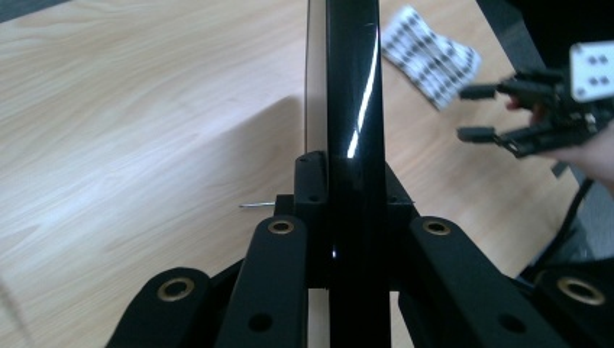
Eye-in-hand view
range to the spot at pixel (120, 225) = 32.6 cm.
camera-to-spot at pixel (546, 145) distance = 32.2 cm.
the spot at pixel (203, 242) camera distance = 34.8 cm.
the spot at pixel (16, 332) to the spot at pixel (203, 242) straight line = 17.9 cm.
